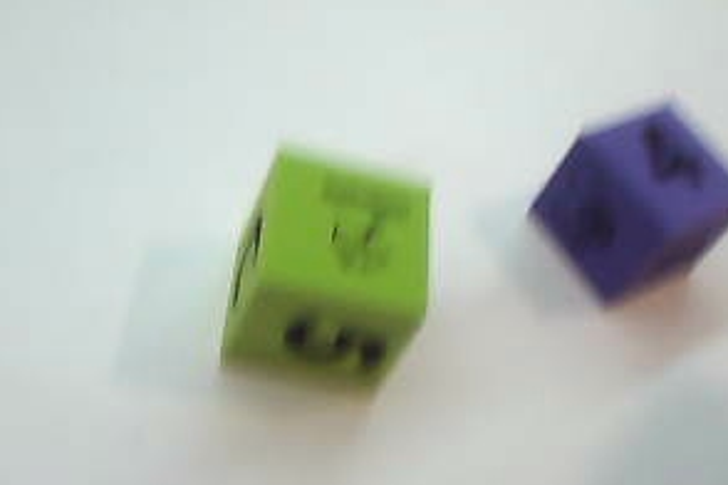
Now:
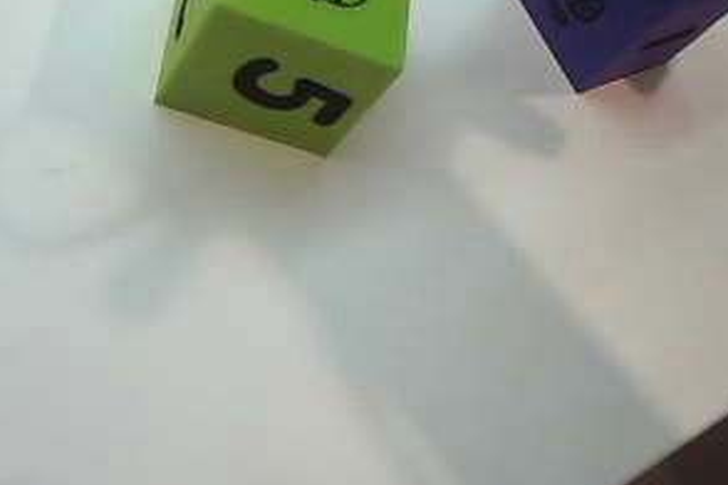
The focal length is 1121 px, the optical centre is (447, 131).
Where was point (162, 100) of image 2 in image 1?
[225, 359]
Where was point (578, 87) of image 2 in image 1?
[603, 306]
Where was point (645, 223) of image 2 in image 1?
[676, 427]
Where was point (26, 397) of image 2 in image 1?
out of view
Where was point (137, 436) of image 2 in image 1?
out of view
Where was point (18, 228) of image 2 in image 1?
out of view
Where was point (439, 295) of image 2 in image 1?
out of view
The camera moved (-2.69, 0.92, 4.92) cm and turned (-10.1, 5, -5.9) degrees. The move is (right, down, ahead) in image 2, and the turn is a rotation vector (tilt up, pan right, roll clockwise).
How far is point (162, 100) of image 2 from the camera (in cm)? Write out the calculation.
Match in image 1: (225, 359)
Lens distortion: small
Corrected for the turn = (225, 359) rotated by (10.1, -5, 5.9) degrees = (114, 132)
Parallax in x = 114 - 162 = -48 px
Pixels from centre = 114 - 447 = -333 px
Depth = (focal length * move right - pixels from centre * move ahead) / parallax = (1121 * (-2.69) - (-333) * 4.92) / (-48) = (-3015.49 - (-1638.36)) / (-48) = -1377.13 / (-48) = 28.7 cm
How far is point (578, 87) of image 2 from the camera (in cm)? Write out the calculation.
Match in image 1: (603, 306)
Lens distortion: small
Corrected for the turn = (603, 306) rotated by (10.1, -5, 5.9) degrees = (494, 116)
Parallax in x = 494 - 578 = -84 px
Pixels from centre = 494 - 447 = 47 px
Depth = (focal length * move right - pixels from centre * move ahead) / parallax = (1121 * (-2.69) - 47 * 4.92) / (-84) = (-3015.49 - 231.24) / (-84) = -3246.73 / (-84) = 38.7 cm
